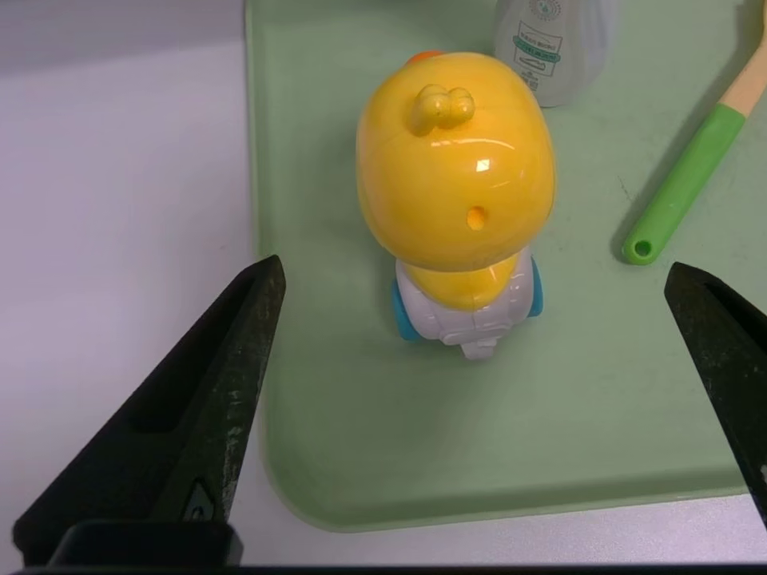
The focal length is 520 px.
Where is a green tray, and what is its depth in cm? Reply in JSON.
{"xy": [562, 416], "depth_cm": 20.4}
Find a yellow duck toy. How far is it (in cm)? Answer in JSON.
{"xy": [455, 168], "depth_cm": 10.5}
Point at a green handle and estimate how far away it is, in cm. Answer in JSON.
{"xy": [682, 184], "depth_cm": 20.8}
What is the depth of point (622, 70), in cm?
23.2
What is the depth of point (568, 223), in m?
0.220
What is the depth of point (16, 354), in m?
0.224
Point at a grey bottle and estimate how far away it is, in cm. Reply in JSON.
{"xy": [554, 48], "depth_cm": 18.7}
